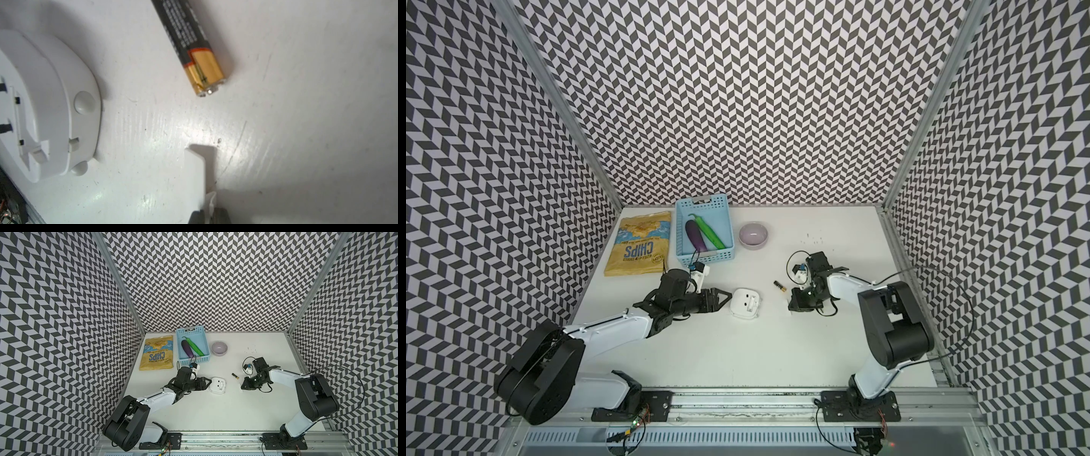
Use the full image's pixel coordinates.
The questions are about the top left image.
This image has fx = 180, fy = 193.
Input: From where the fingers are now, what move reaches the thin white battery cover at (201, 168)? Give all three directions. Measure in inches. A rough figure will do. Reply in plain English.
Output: The three-part move needed to put the fingertips on the thin white battery cover at (201, 168) is 0 in to the right, 1 in up and 0 in forward.
